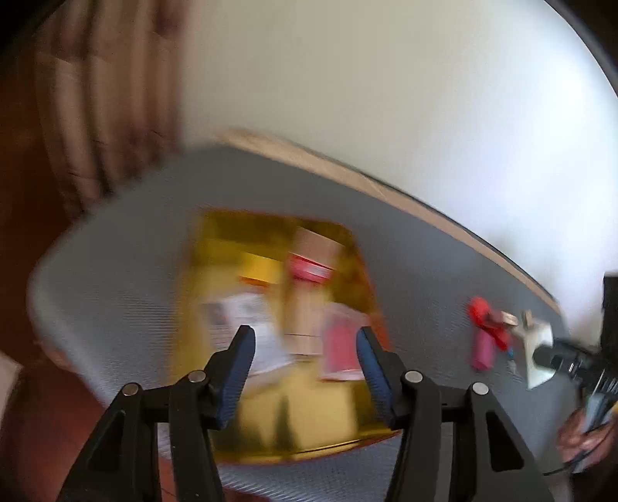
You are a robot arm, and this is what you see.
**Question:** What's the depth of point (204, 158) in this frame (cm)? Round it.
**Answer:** 41 cm, roughly.

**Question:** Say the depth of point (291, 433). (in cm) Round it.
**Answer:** Maybe 17 cm.

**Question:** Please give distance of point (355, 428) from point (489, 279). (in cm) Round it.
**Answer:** Around 41 cm.

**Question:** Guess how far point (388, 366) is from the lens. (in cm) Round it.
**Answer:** Depth: 8 cm.

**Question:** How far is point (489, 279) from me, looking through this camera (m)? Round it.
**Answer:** Depth: 0.39 m.

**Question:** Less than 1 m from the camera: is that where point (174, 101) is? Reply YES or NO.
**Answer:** YES

